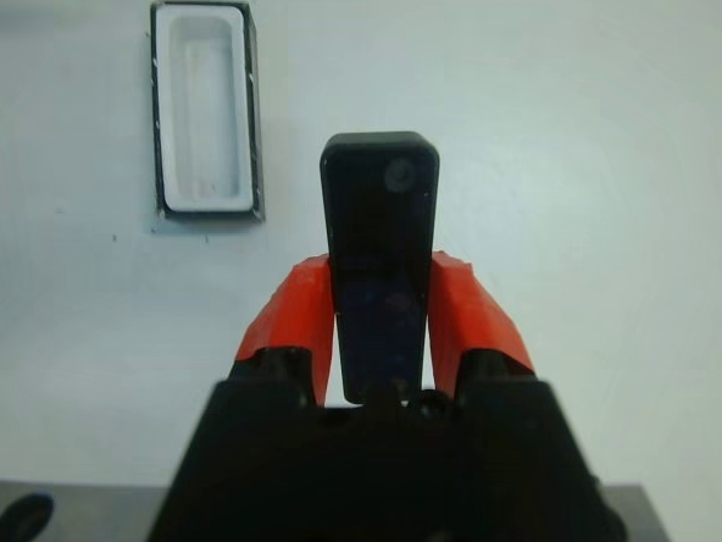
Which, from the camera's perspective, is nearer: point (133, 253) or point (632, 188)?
point (133, 253)

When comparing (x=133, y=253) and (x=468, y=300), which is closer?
(x=468, y=300)

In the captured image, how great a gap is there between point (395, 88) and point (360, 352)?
170mm

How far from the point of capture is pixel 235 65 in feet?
0.635

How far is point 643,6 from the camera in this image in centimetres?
23.8

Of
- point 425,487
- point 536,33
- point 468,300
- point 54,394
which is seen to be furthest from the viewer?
point 536,33

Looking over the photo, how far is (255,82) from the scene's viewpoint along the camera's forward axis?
198 millimetres

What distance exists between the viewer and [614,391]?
9.08 inches

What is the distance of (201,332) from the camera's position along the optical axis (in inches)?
8.18

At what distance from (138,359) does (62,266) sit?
0.207ft

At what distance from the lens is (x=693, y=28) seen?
24.2cm

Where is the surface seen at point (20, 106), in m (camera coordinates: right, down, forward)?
(-0.181, -0.087, 0.202)

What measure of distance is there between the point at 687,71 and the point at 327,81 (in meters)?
0.244

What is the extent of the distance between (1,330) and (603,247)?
356 mm

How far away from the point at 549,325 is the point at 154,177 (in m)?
0.250

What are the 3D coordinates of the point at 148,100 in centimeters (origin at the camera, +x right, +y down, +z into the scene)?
(-11.5, -9.2, 20.8)

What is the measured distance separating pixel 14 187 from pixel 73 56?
7.7cm

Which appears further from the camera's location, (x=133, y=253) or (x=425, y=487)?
(x=133, y=253)

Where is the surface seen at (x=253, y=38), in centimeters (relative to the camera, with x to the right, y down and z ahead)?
(-5.6, -12.1, 20.1)

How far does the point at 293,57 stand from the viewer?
8.51 inches

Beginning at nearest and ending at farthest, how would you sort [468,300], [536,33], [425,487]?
[425,487], [468,300], [536,33]

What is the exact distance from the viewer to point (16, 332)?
19.9 cm

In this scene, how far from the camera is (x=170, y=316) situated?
206 millimetres
